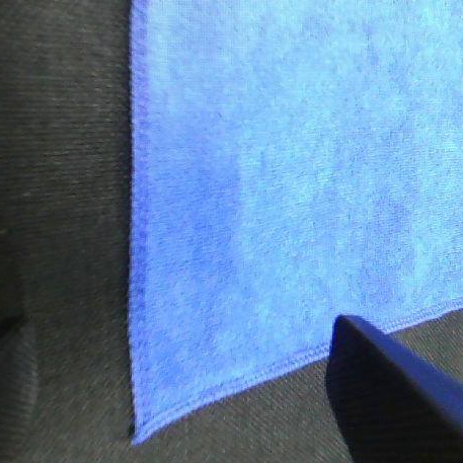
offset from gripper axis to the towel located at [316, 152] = right: 4.9 centimetres, up: 3.2 centimetres
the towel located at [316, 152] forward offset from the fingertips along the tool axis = 7.5 centimetres
